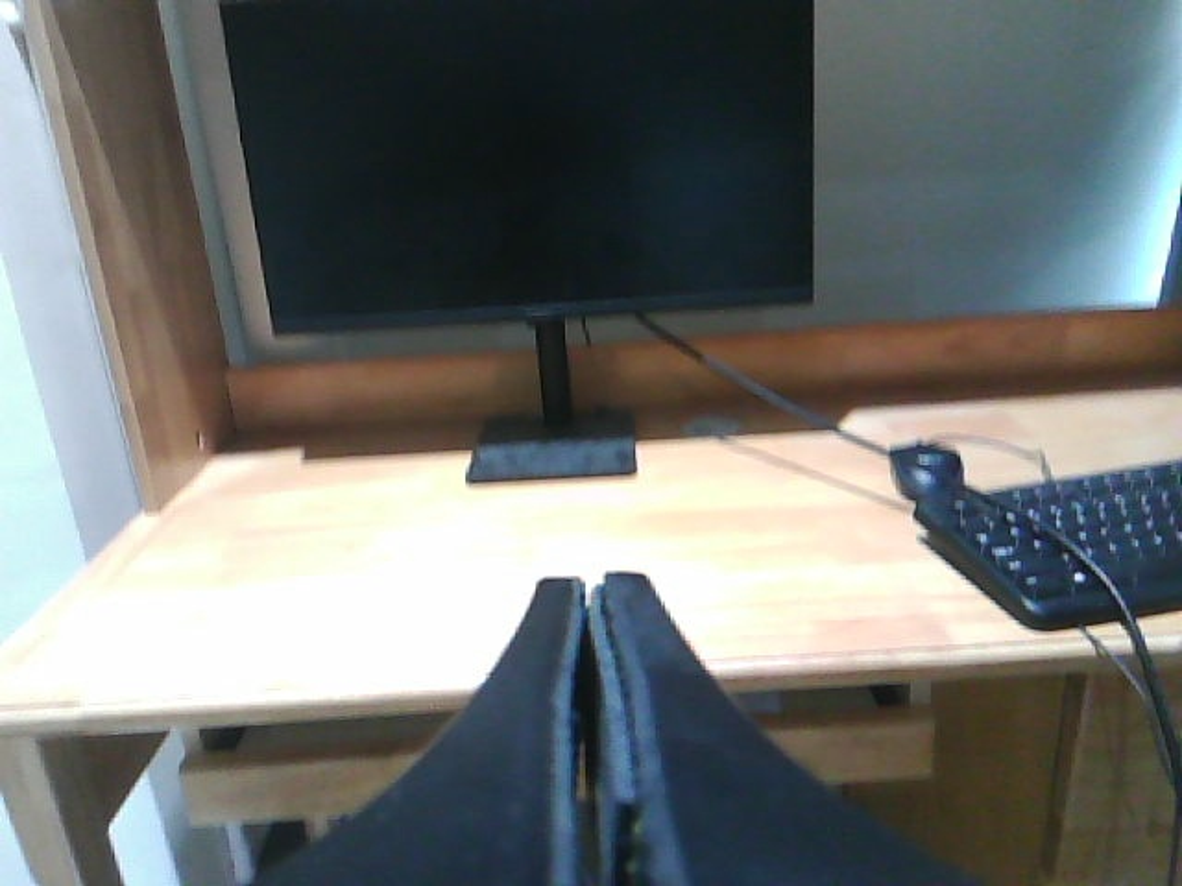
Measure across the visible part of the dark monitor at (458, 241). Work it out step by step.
Physical size ≈ 53.2 cm
Endpoints: (257, 241), (813, 241)
Size in the image = 813 - 257 = 556 px
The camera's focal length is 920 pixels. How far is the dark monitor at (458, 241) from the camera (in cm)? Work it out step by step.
Depth = focal length * physical size / size in the image = 920 * 53.2 / 556 = 88.0 cm
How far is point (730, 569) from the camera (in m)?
0.726
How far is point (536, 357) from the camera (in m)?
1.075
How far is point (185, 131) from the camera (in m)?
1.022
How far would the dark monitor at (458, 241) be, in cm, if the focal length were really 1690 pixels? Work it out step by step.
Depth = focal length * physical size / size in the image = 1690 * 53.2 / 556 = 161.7 cm
